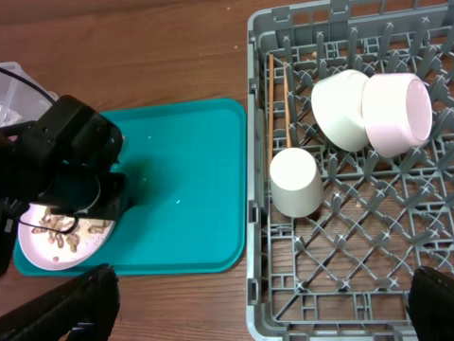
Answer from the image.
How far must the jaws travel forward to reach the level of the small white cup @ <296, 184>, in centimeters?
Around 25.0 centimeters forward.
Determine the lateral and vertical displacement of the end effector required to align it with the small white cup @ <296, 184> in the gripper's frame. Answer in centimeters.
The gripper should go 3.8 centimeters right and 9.5 centimeters down.
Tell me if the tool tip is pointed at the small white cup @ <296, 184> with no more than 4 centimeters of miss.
No
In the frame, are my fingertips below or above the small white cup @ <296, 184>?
In the frame, the fingertips are below the small white cup @ <296, 184>.
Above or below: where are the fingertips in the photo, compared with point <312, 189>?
The fingertips appear below point <312, 189> in the photo.
